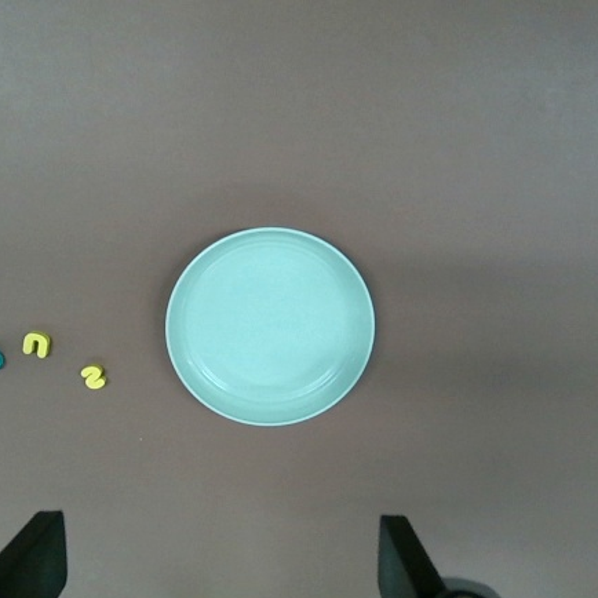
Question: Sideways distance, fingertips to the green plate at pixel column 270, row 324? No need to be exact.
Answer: From here, 2 centimeters right.

